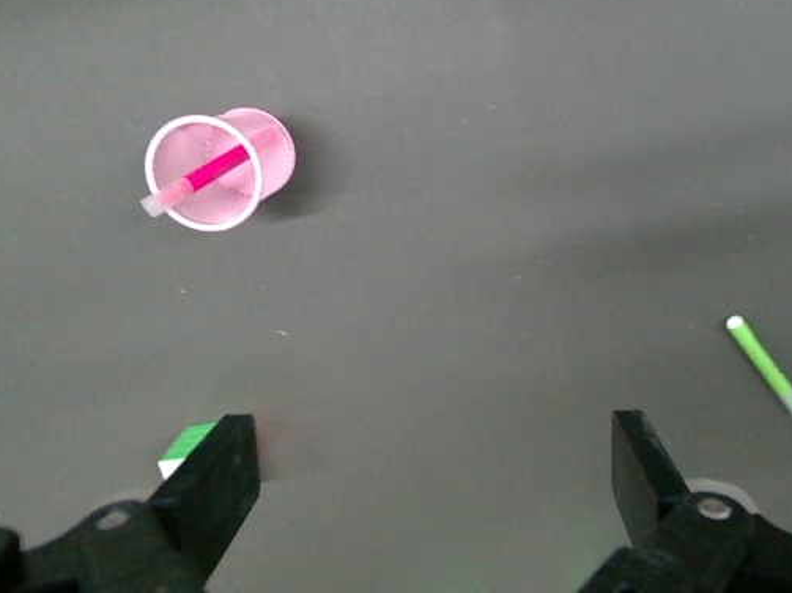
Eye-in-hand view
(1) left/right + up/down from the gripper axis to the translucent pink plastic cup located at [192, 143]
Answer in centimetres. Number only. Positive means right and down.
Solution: (-22.1, -9.7)
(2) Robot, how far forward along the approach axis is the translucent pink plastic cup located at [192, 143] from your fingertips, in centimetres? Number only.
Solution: 34.2
